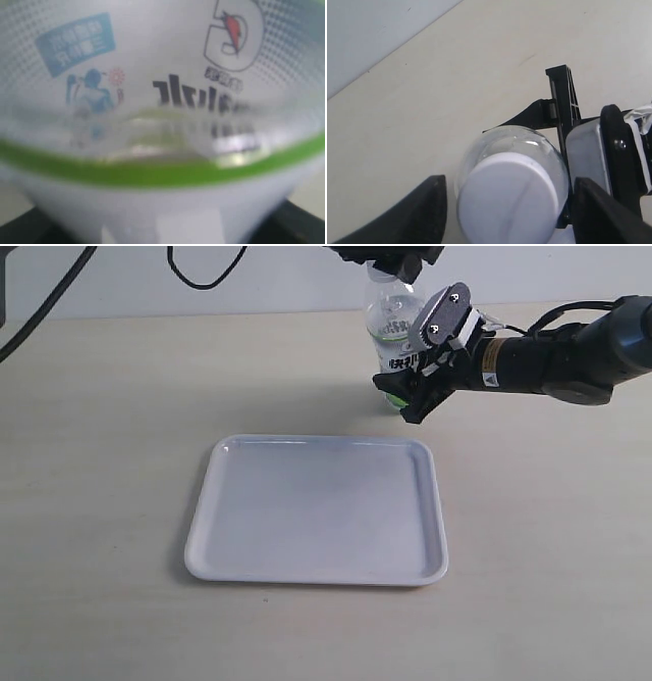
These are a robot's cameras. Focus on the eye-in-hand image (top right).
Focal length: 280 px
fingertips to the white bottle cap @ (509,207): 1.3 cm
